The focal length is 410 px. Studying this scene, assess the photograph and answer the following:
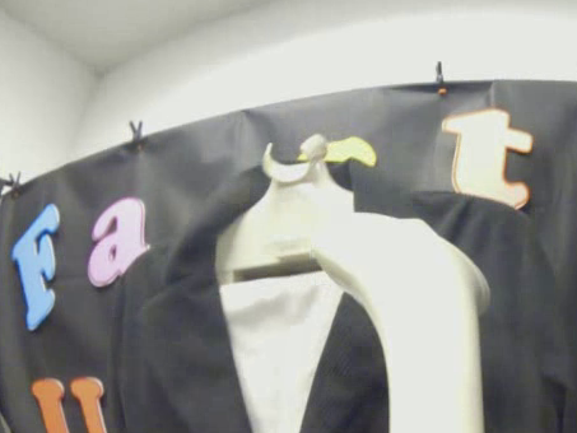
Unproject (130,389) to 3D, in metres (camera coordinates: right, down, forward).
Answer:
(-0.158, 0.159, 0.323)

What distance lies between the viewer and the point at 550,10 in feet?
3.122

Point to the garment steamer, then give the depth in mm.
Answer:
(428, 397), 98 mm

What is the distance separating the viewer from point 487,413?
212 mm

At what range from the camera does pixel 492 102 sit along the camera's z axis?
0.861 m

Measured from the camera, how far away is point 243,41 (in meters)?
1.301

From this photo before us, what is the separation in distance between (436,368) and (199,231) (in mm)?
289

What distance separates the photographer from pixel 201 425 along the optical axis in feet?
0.822

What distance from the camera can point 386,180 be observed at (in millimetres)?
349

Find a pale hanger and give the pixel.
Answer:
[274,219]

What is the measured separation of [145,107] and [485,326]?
1.303 meters

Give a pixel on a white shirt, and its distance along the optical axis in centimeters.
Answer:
(278,372), 29.1 centimeters

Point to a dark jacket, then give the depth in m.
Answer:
[191, 410], 0.260 m

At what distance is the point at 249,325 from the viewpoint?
316mm

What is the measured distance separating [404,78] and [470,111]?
0.203 m

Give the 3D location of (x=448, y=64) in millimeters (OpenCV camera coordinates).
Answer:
(365, -475, 951)

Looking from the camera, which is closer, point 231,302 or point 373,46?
point 231,302

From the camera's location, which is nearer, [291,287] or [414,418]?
[414,418]

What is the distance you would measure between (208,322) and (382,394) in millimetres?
149

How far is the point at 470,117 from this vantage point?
0.837 m

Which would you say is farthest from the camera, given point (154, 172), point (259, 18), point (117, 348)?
point (259, 18)
